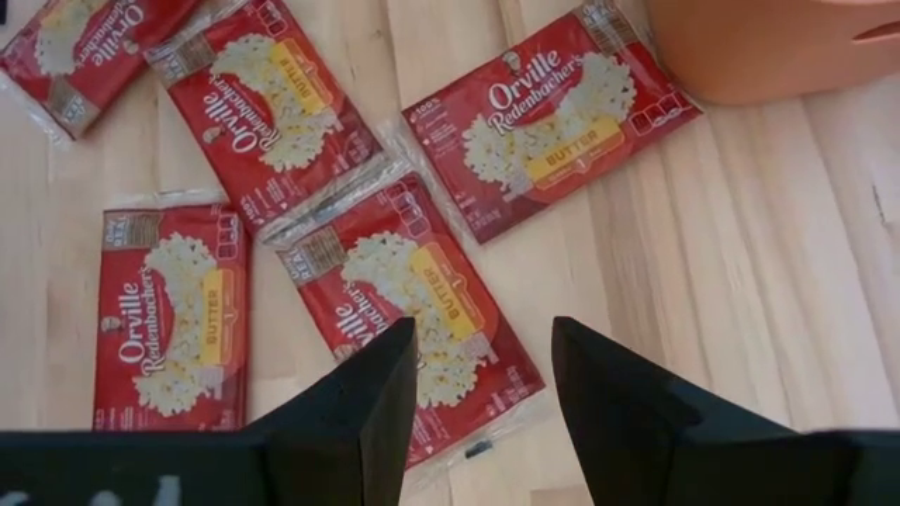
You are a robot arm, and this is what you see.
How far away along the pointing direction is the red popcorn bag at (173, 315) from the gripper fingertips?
16.7 centimetres along the approach axis.
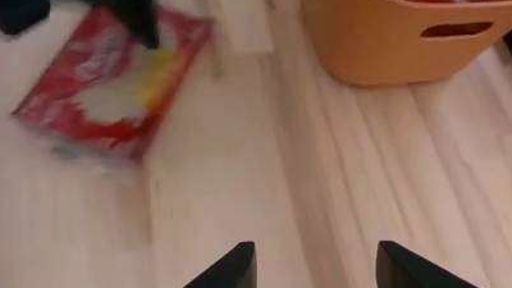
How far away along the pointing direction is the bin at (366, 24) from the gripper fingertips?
23.1 centimetres along the approach axis.
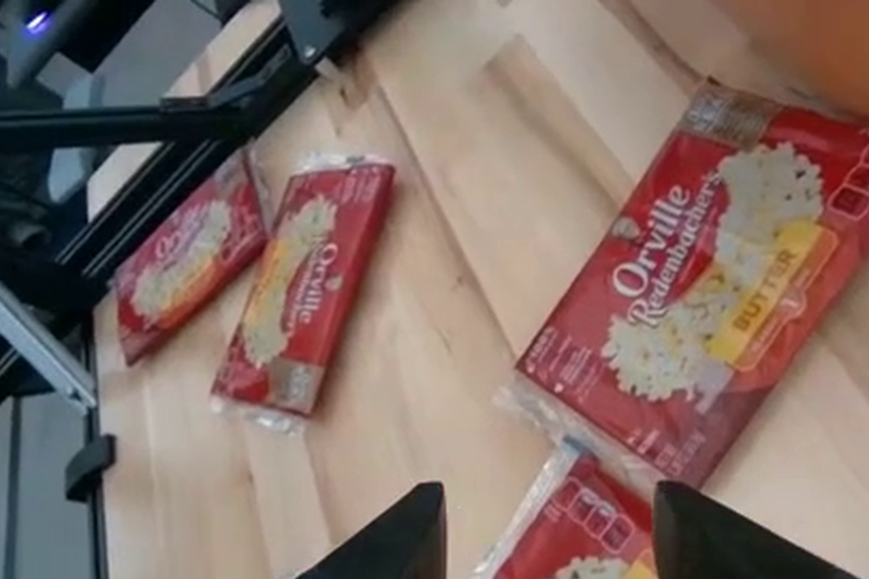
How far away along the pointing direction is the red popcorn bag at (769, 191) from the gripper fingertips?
18.8 centimetres along the approach axis.
